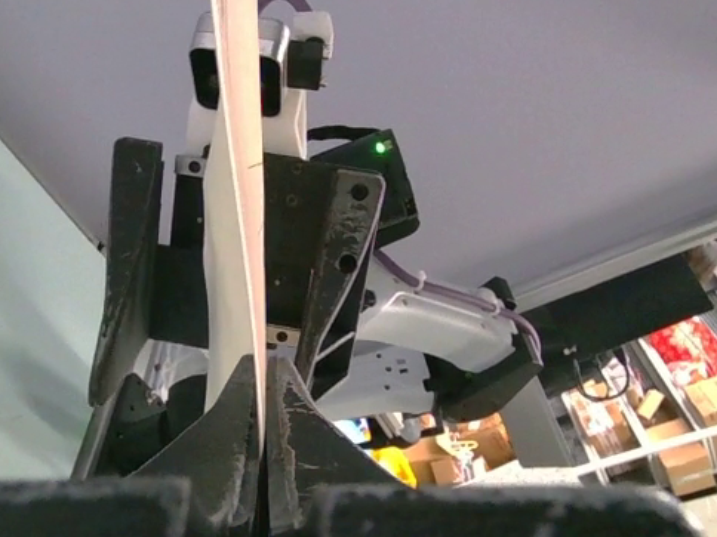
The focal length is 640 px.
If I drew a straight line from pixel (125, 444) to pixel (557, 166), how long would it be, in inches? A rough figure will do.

~24 in

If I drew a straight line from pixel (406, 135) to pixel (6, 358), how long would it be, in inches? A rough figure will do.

~20 in

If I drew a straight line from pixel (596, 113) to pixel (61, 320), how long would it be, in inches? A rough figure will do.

~26 in

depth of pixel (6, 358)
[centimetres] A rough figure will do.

The camera is 56 cm from pixel (6, 358).

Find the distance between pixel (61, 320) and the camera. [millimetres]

I'd say 656 mm.

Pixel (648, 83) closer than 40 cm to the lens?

No.

